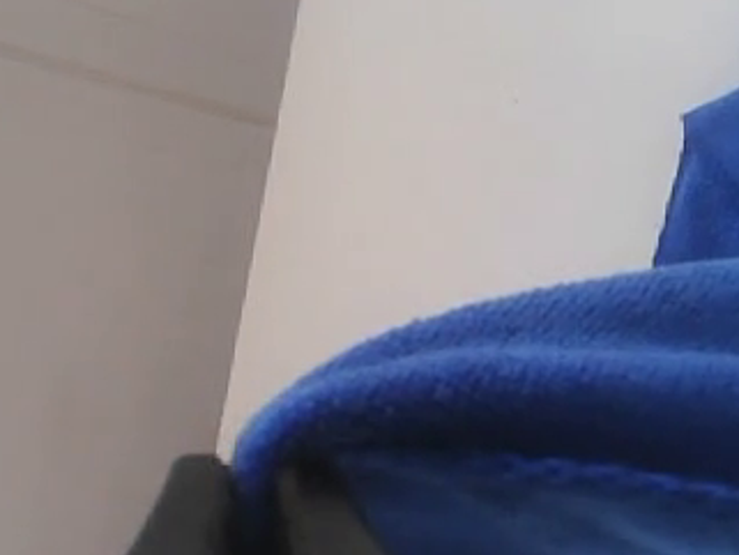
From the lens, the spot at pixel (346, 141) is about 66.3 cm away.
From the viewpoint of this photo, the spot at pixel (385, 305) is 61.0 cm away.
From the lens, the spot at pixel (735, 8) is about 46.8 cm away.
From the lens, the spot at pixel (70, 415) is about 85.9 cm away.
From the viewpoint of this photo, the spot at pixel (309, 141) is 69.4 cm away.
